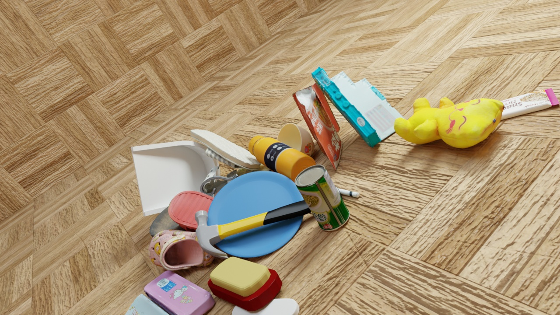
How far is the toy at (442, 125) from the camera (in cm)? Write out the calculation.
Edges: (394, 121), (499, 123)
Physical span parallel to the image plane: about 21.6 cm
Span in pixels = sqrt((499 - 394)^2 + (123 - 121)^2) = 105 px
Focal length: about 400 px
Depth = focal length * physical span / span in pixels = 400 * 21.6 / 105 = 82.3 cm
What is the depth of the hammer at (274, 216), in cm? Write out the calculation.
Edges: (197, 238), (332, 206)
Physical span parallel to the image plane: about 29.8 cm
Span in pixels = sqrt((332 - 197)^2 + (238 - 206)^2) = 139 px
Depth = focal length * physical span / span in pixels = 400 * 29.8 / 139 = 85.8 cm
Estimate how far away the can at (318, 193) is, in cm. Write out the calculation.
Edges: (306, 168), (340, 227)
Physical span parallel to the image plane: about 13.5 cm
Span in pixels = sqrt((340 - 306)^2 + (227 - 168)^2) = 68 px
Depth = focal length * physical span / span in pixels = 400 * 13.5 / 68 = 79.4 cm
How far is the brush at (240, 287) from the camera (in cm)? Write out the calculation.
Edges: (213, 269), (275, 297)
Physical span parallel to the image plane: about 12.8 cm
Span in pixels = sqrt((275 - 213)^2 + (297 - 269)^2) = 68 px
Depth = focal length * physical span / span in pixels = 400 * 12.8 / 68 = 75.3 cm
